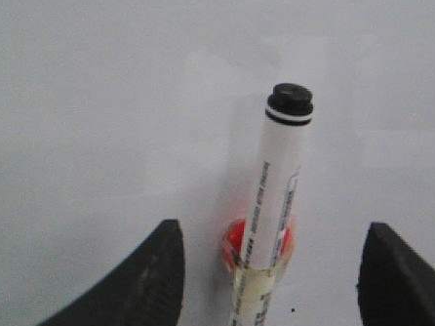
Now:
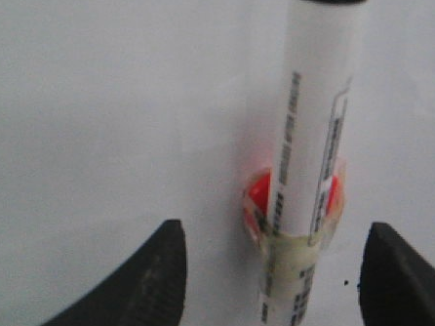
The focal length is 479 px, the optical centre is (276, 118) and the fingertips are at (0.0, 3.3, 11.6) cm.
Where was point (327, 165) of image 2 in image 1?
[283, 220]
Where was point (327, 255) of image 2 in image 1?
[279, 286]
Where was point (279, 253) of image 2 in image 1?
[247, 281]
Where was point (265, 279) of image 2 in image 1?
[236, 301]
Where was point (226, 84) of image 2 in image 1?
[216, 160]
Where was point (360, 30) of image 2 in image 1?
[306, 139]
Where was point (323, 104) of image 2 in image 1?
[282, 182]
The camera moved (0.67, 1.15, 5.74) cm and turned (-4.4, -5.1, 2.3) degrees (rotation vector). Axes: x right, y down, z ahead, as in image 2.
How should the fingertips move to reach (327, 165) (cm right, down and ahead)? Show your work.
Same point in image 1: (283, 220)
Lens distortion: small, but there's too little parallax to triangulate reliably
Depth: about 10.9 cm
Right of the camera = (x - centre x) * depth / focal length = (327 - 276) * 10.9 / 479 = 1.2 cm
Down from the camera = (y - centre y) * depth / focal length = (165 - 118) * 10.9 / 479 = 1.1 cm
Offset = (right, down, depth) - fingertips = (1.2, 1.1, 10.9) - (0.0, 3.3, 11.6) = (1.2, -2.2, -0.7) cm
Between the fingers? no
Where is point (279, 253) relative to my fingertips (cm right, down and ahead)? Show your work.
Same point in image 1: (247, 281)
Lens distortion: small
Corrected for the turn = (247, 281) rotated by (4.4, 5.1, -2.3) degrees = (296, 241)
Parallax in x = 296 - 279 = 17 px
Pixels from centre = 296 - 276 = 20 px
Depth = (focal length * move right - pixels from centre * move ahead) / parallax = (479 * 0.67 - 20 * 5.74) / 17 = (320.93 - 114.8) / 17 = 206.13 / 17 = 12.1 cm
Right of the camera = (x - centre x) * depth / focal length = (279 - 276) * 12.1 / 479 = 0.1 cm
Down from the camera = (y - centre y) * depth / focal length = (253 - 118) * 12.1 / 479 = 3.4 cm
Offset = (right, down, depth) - fingertips = (0.1, 3.4, 12.1) - (0.0, 3.3, 11.6) = (0.1, 0.1, 0.5) cm
Between the fingers? yes
